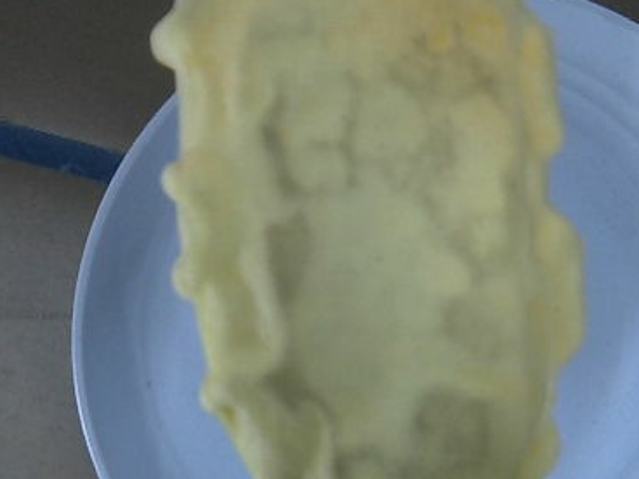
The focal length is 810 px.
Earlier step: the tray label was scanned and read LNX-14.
1. Can you tell if point (386, 85) is more than 6 cm away from the camera?
yes
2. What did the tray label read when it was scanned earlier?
The tray label read LNX-14.
3. Is point (577, 120) more distant from the camera than 10 cm?
yes
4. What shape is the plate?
Round
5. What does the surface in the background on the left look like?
It is a plain, dull grey-brown surface with a blue strip across it.
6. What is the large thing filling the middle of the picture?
A pale yellow, lumpy-edged object
7. By how much does the camera's distance to point (4, 320) exceed its distance to the point seen at (372, 294)?
The distance from the camera to point (4, 320) exceeds that to the point seen at (372, 294) by 12 cm.
